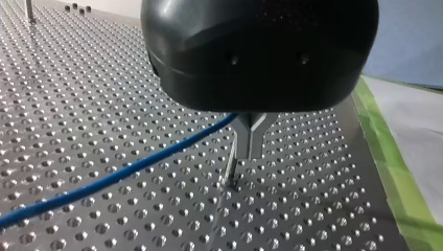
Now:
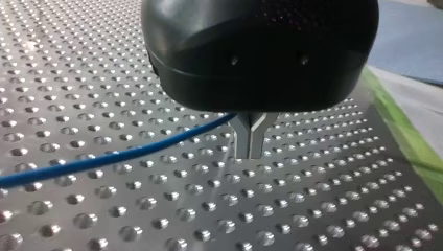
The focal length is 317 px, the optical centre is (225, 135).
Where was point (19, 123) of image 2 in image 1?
[11, 246]
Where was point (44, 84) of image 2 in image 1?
[34, 184]
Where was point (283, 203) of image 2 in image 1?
out of view
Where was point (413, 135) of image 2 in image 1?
[403, 178]
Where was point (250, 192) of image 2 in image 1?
out of view
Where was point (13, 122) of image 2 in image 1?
[6, 245]
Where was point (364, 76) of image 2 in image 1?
[359, 98]
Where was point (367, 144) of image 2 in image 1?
[353, 203]
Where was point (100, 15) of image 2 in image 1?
[91, 67]
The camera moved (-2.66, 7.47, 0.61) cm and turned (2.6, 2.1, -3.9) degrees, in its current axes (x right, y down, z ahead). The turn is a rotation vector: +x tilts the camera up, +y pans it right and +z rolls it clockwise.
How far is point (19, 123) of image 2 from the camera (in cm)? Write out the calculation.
Same point in image 1: (11, 246)
Lens distortion: small
Corrected for the turn = (11, 246) rotated by (-2.6, -2.1, 3.9) degrees = (-18, 250)
Shift in y = 250 − 123 = 127 px
Pixels from centre = 250 − 135 = 115 px
Depth = (focal length × move down − pixels from centre × move ahead) / shift = (317 × 7.47 − 115 × 0.61) / 127 = (2367.99 − 70.15) / 127 = 2297.84 / 127 = 18.1 cm
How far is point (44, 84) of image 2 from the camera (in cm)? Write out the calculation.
Same point in image 1: (34, 184)
Lens distortion: small
Corrected for the turn = (34, 184) rotated by (-2.6, -2.1, 3.9) degrees = (13, 186)
Shift in y = 186 − 84 = 102 px
Pixels from centre = 186 − 135 = 51 px
Depth = (focal length × move down − pixels from centre × move ahead) / shift = (317 × 7.47 − 51 × 0.61) / 102 = (2367.99 − 31.11) / 102 = 2336.88 / 102 = 22.9 cm
